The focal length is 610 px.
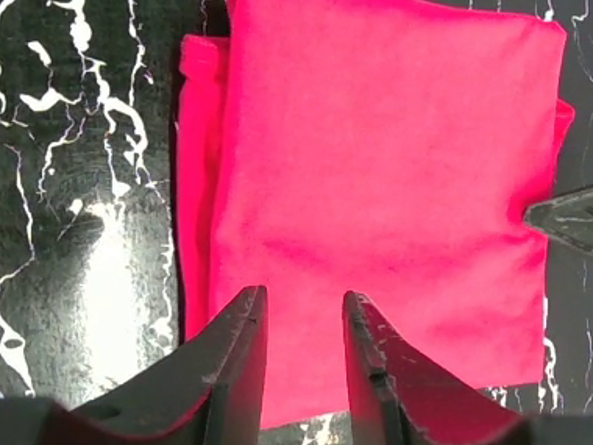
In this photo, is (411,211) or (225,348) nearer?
(225,348)

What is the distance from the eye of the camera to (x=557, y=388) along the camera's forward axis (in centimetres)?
44.0

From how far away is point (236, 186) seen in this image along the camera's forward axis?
27.9 centimetres

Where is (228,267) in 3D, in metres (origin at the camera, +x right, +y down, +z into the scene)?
(-0.031, 0.021, 0.280)

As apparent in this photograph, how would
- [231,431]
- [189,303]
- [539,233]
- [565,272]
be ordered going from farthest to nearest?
[565,272]
[539,233]
[189,303]
[231,431]

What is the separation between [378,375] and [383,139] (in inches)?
9.40

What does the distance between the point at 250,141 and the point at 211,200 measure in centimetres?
3.5

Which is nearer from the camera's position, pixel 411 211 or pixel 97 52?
pixel 97 52

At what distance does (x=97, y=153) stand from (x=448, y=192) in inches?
7.53

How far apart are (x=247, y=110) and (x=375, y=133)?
74 millimetres

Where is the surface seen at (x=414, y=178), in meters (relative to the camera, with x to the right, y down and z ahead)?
(0.065, -0.024, 0.333)

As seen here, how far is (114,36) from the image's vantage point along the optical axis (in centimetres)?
27.9

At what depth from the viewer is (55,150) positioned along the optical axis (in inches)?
10.65

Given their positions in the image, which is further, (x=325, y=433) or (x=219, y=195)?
(x=325, y=433)

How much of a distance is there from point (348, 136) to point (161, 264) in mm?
112

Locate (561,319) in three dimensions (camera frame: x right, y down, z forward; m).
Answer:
(0.192, 0.070, 0.435)

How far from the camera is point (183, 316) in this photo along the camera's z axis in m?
0.303

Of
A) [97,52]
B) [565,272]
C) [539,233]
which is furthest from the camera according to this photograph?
[565,272]

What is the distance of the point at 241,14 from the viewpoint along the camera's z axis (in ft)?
0.901

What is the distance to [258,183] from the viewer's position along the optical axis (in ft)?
0.930

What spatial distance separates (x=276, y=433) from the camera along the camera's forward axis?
1.090ft

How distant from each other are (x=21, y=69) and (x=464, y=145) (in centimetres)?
23.3

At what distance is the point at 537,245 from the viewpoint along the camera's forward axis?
15.38 inches
